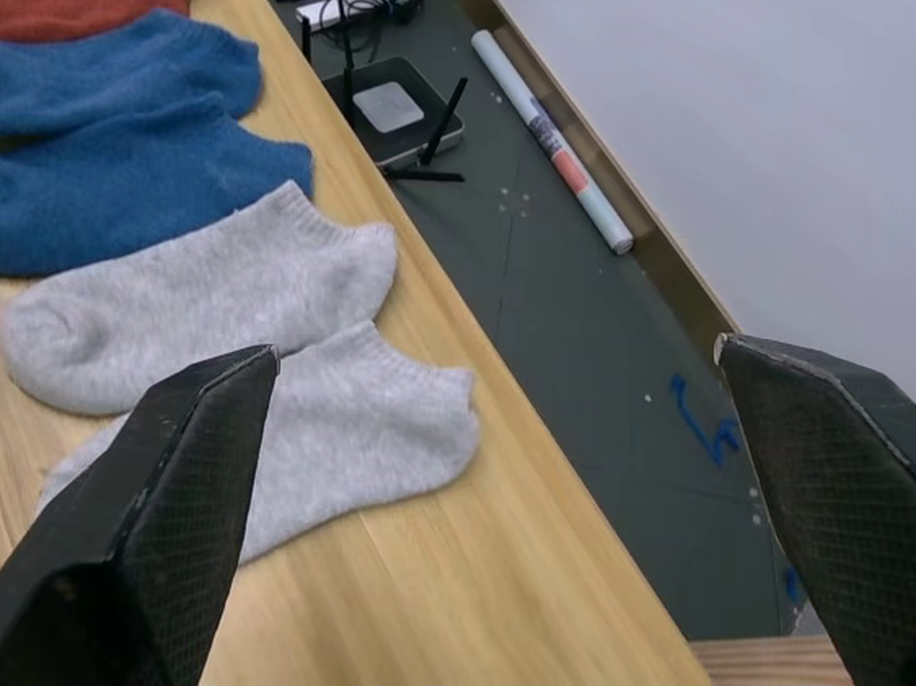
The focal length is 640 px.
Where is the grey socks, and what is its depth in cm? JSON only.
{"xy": [204, 303], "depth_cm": 31.6}
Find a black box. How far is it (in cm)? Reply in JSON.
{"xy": [393, 103], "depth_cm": 120.5}
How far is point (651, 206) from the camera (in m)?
1.20
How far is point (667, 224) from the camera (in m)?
1.19
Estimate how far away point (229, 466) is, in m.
0.08
